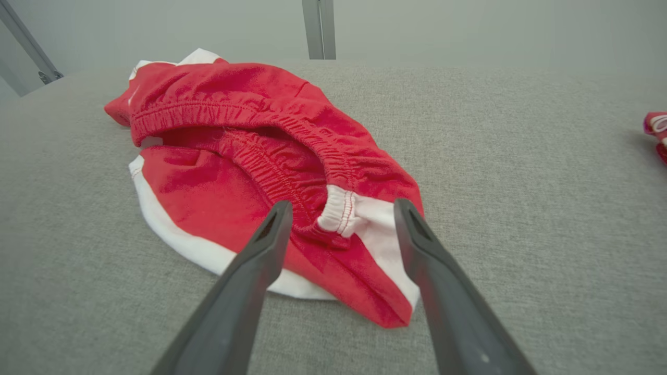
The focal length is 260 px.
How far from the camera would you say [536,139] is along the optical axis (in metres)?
0.204

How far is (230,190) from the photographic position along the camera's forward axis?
17.2 cm

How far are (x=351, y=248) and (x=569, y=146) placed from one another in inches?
7.74

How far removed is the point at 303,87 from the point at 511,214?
6.90 inches

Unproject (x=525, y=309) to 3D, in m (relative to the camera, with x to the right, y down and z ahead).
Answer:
(0.095, 0.060, 0.125)

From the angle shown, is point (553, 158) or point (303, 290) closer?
point (303, 290)

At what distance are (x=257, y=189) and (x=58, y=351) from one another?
136mm

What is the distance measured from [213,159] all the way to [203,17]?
2.259ft

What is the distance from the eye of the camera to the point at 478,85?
27.3 centimetres

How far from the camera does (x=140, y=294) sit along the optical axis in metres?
0.142

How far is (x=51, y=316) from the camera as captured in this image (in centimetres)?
13.9

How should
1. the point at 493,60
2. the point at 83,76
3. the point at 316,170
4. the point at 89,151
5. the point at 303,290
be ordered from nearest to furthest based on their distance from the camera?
the point at 303,290, the point at 316,170, the point at 89,151, the point at 83,76, the point at 493,60

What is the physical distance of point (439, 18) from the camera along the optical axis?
54.9 centimetres

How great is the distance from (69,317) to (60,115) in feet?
0.944

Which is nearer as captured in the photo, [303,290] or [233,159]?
[303,290]

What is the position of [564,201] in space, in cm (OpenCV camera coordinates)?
(14.9, 0.9, 16.2)

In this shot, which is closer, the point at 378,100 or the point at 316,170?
the point at 316,170

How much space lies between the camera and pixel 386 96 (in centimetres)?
26.3

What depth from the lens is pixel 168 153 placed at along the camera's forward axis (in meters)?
0.180

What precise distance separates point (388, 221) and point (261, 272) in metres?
0.078

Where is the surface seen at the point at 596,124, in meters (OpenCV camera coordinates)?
(0.230, -0.056, 0.216)

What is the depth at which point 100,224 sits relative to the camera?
17.5 centimetres

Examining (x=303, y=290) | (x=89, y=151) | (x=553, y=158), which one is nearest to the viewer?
(x=303, y=290)
